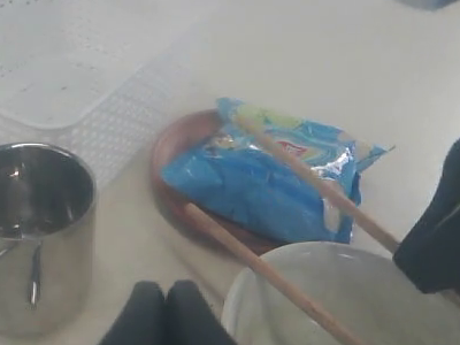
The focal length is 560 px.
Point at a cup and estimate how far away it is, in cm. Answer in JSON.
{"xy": [24, 197], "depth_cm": 30.7}
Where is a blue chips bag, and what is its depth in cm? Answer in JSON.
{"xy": [225, 174], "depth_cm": 33.7}
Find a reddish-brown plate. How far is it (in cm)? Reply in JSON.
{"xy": [190, 130], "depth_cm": 41.1}
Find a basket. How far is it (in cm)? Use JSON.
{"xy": [62, 47], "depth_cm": 51.1}
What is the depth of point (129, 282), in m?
0.34
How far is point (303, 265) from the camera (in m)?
0.29
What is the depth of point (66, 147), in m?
0.31
